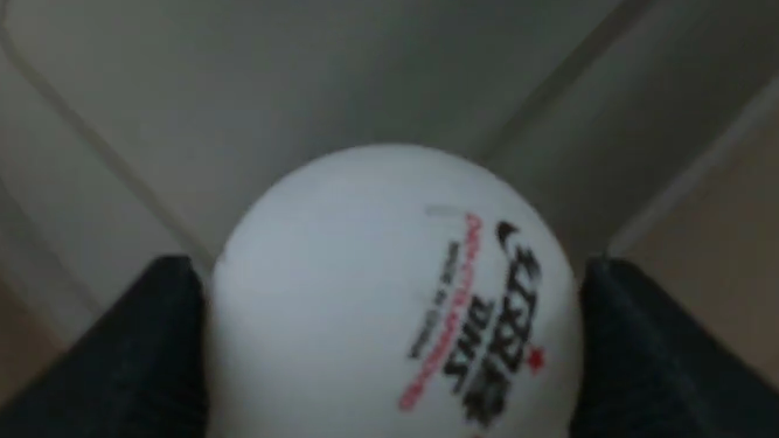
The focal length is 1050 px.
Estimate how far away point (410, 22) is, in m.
0.219
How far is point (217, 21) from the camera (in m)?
0.225
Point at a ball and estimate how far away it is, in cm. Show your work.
Position in the image: (393, 333)
Endpoints: (209, 314), (578, 314)
Size in pixels = 578 - 209 = 369 px
True size ≈ 3.7 cm
Depth = focal length * true size / size in pixels = 1050 * 3.7 / 369 = 10.5 cm
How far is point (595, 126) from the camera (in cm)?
21.1
